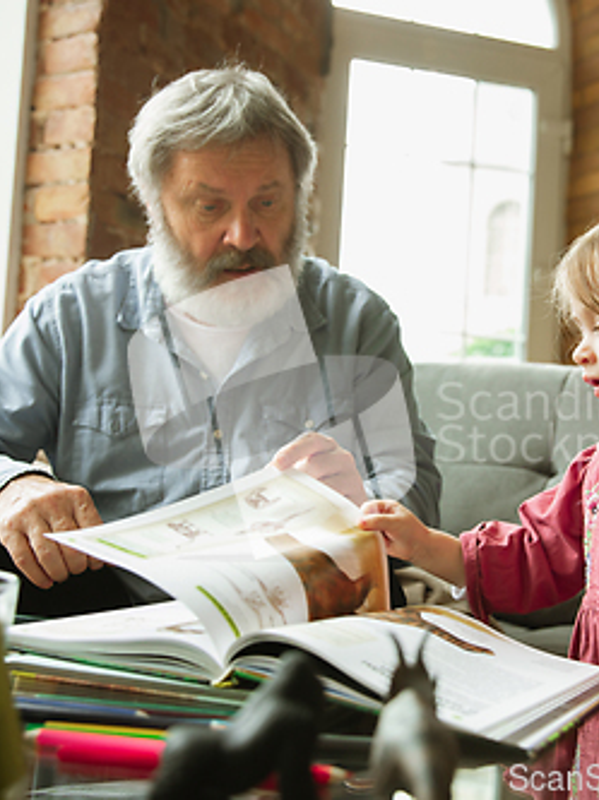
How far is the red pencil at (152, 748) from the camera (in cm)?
50.8
